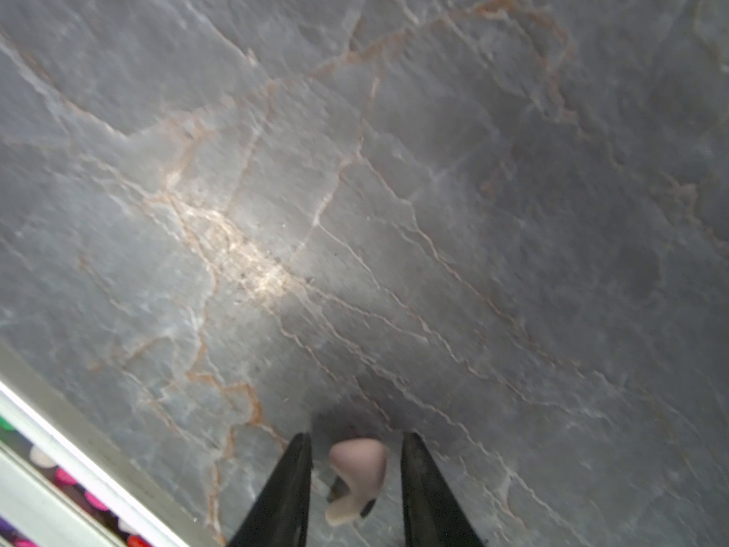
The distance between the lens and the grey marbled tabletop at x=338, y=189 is 8.6 cm.
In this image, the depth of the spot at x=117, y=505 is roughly 10.9 cm.
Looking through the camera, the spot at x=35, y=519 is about 10.9 cm away.
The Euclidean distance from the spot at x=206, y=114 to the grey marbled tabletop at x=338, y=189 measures 3.8 cm.
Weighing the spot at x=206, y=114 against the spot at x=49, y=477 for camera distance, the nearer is the spot at x=206, y=114.
